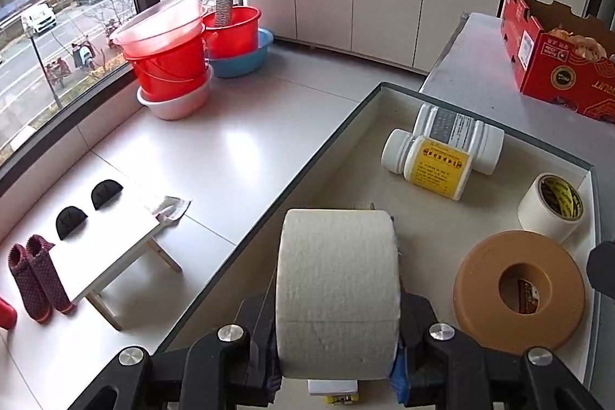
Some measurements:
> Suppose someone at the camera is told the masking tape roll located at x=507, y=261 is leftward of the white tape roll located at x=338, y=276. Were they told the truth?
no
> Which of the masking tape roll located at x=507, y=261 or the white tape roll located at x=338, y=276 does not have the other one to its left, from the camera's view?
the white tape roll
